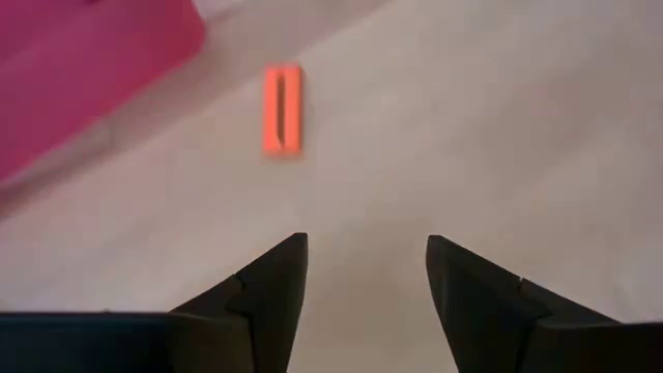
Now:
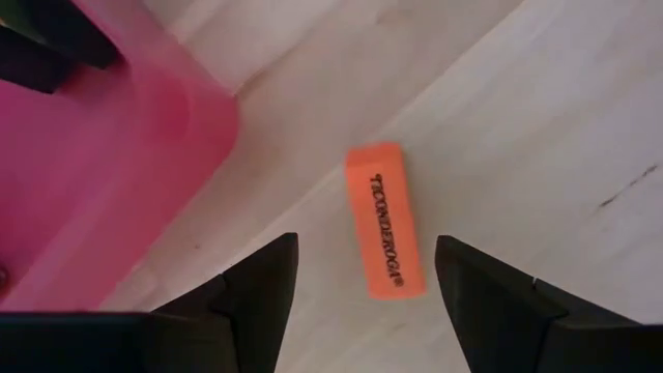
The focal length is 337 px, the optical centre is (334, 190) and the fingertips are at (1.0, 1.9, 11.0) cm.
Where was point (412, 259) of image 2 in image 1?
[295, 130]
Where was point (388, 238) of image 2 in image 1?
[281, 114]
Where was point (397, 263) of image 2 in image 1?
[284, 130]
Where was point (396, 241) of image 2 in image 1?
[286, 116]
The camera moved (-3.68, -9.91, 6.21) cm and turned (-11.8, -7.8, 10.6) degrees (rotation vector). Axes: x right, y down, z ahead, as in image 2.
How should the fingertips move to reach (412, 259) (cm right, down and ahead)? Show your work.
Match in image 1: (295, 130)
Lens distortion: small
With the camera's turn undone = (295, 130) rotated by (11.8, 7.8, -10.6) degrees = (323, 60)
Parallax in y = 60 − 259 = -199 px
Pixels from centre = 60 − 190 = -130 px
Depth = (focal length × move down − pixels from centre × move ahead) / parallax = (337 × (-9.91) − (-130) × 6.21) / (-199) = (-3339.67 − (-807.3)) / (-199) = -2532.37 / (-199) = 12.7 cm
Right of the camera = (x − centre x) × depth / focal length = (412 − 334) × 12.7 / 337 = 2.9 cm
Down from the camera = (y − centre y) × depth / focal length = (259 − 190) × 12.7 / 337 = 2.6 cm
From the fingertips = (right, down, depth) − fingertips = (2.9, 2.6, 12.7) − (1.0, 1.9, 11.0) = (1.9, 0.7, 1.7) cm
Would the fingertips close on that exact spot? maybe
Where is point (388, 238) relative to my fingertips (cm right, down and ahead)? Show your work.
Match in image 1: (281, 114)
Lens distortion: small
With the camera's turn undone = (281, 114) rotated by (11.8, 7.8, -10.6) degrees = (305, 46)
Parallax in y = 46 − 238 = -192 px
Pixels from centre = 46 − 190 = -144 px
Depth = (focal length × move down − pixels from centre × move ahead) / parallax = (337 × (-9.91) − (-144) × 6.21) / (-192) = (-3339.67 − (-894.24)) / (-192) = -2445.43 / (-192) = 12.7 cm
Right of the camera = (x − centre x) × depth / focal length = (388 − 334) × 12.7 / 337 = 2.0 cm
Down from the camera = (y − centre y) × depth / focal length = (238 − 190) × 12.7 / 337 = 1.8 cm
From the fingertips = (right, down, depth) − fingertips = (2.0, 1.8, 12.7) − (1.0, 1.9, 11.0) = (1.0, -0.1, 1.7) cm
Would the fingertips close on that exact spot? no
